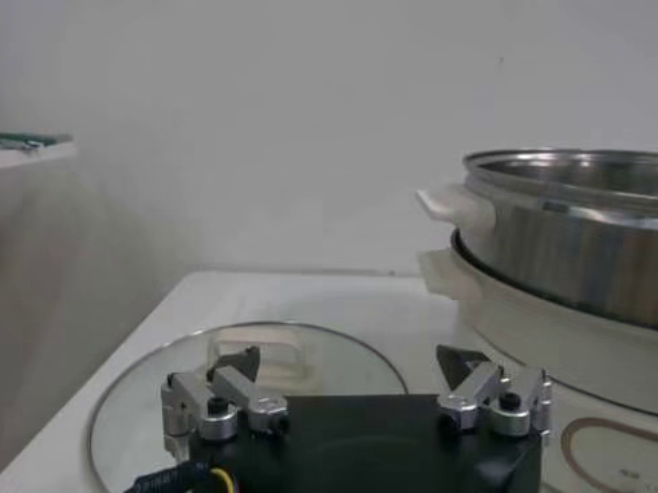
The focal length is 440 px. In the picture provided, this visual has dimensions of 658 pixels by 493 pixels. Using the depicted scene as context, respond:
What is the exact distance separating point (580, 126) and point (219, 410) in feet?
2.167

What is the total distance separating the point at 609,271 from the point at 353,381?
0.865 ft

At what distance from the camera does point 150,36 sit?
630 millimetres

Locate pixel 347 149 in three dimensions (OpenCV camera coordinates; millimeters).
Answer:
(28, -145, 660)

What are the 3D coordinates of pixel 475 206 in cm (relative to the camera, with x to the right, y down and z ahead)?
(10.4, -2.8, 31.3)

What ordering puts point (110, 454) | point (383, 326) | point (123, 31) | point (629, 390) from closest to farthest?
1. point (629, 390)
2. point (110, 454)
3. point (383, 326)
4. point (123, 31)

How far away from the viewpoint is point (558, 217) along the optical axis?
26.0 centimetres

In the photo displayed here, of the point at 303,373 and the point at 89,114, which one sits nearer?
the point at 303,373

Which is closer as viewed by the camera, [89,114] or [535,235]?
[535,235]

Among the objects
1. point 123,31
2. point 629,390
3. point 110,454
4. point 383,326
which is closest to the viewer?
point 629,390

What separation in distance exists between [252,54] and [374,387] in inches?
19.01

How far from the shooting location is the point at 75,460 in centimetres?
33.7

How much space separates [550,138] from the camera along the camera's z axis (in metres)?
0.636

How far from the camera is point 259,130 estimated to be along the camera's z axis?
0.659 m

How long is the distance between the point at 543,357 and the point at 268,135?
0.499m

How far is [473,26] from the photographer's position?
0.597 m

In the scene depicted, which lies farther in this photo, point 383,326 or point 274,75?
point 274,75

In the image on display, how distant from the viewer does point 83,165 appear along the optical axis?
693 mm

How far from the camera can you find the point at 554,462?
11.40 inches

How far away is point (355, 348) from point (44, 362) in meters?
0.651

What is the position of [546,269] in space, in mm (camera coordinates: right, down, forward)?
(135, 15, 273)

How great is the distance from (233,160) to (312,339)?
318mm

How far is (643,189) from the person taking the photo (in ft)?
1.431
